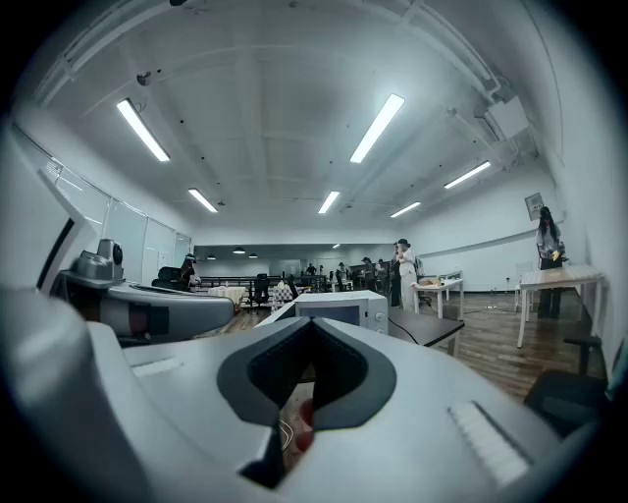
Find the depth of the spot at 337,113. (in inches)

83 inches.

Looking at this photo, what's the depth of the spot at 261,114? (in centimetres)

205 centimetres.

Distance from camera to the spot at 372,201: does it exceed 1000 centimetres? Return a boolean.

False

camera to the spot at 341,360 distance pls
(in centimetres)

7 centimetres.

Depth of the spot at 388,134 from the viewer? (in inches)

90 inches.

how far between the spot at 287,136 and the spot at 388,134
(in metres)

1.99 metres.

